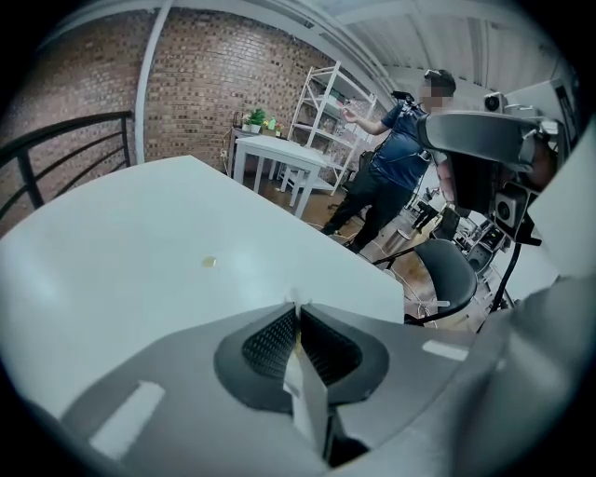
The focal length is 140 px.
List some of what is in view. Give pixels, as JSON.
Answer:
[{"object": "person", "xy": [395, 157]}, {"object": "tissue", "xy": [308, 395]}]

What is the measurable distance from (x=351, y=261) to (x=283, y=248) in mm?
94

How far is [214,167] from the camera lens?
1.84m

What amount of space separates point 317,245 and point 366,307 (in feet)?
0.32

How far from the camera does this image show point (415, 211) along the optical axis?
435.4 centimetres

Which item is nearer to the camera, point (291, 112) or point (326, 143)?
point (291, 112)

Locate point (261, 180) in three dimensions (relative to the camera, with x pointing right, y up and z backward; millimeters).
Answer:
(-644, 933, -2342)

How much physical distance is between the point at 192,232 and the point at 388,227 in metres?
2.98

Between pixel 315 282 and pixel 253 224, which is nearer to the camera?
pixel 315 282

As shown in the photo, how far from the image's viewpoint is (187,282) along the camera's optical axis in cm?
10.0

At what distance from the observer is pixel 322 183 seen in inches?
102.73

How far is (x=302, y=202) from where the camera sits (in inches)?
41.11

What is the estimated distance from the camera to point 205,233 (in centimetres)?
14.6

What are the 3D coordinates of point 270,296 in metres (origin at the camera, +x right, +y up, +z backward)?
(-0.024, -0.056, -0.117)

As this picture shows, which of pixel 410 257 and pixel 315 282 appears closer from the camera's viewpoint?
pixel 315 282

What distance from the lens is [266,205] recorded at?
0.23 meters

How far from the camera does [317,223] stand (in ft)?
6.03

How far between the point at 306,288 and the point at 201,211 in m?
0.17
